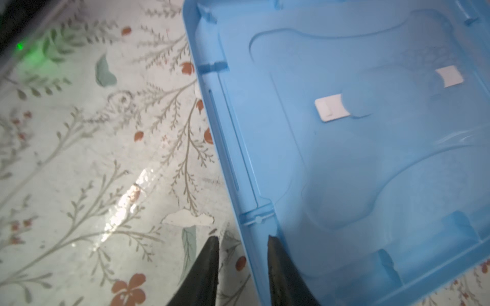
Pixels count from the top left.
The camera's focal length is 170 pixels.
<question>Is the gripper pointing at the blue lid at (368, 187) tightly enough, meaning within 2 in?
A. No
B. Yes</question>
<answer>A.</answer>
